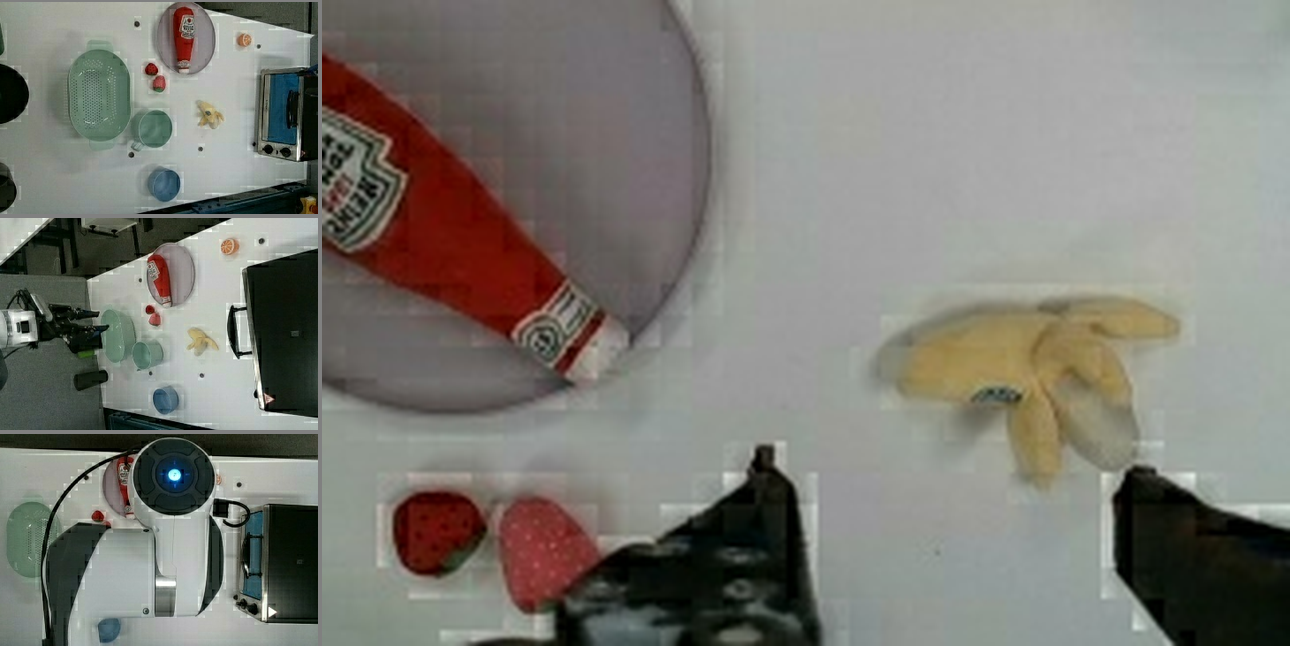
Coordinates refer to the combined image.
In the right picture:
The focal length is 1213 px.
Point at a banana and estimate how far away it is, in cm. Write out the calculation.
Pixel: (1033, 371)
Opposite edges: (1033, 313), (1055, 472)
Apparent size = sqrt((1055 - 1033)^2 + (472 - 313)^2) = 161 px
Physical size ≈ 7.7 cm
Depth = focal length * physical size / apparent size = 1213 * 7.7 / 161 = 58.0 cm
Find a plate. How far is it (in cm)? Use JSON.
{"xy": [611, 60], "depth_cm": 57.9}
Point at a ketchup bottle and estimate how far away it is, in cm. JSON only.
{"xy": [387, 207], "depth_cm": 51.7}
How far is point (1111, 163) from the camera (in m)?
0.589
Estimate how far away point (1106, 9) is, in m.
0.592
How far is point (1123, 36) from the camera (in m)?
0.592
